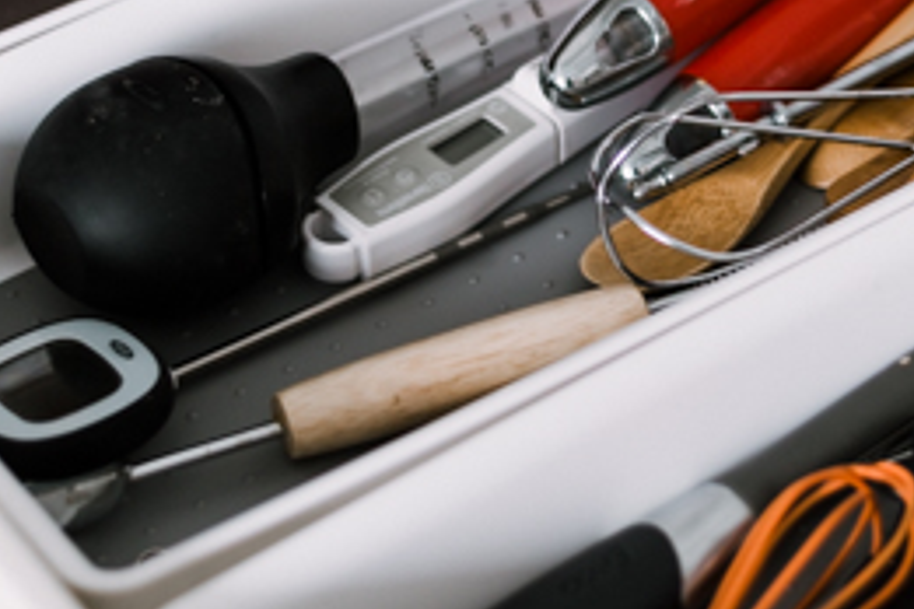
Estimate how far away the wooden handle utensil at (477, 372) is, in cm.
63.0
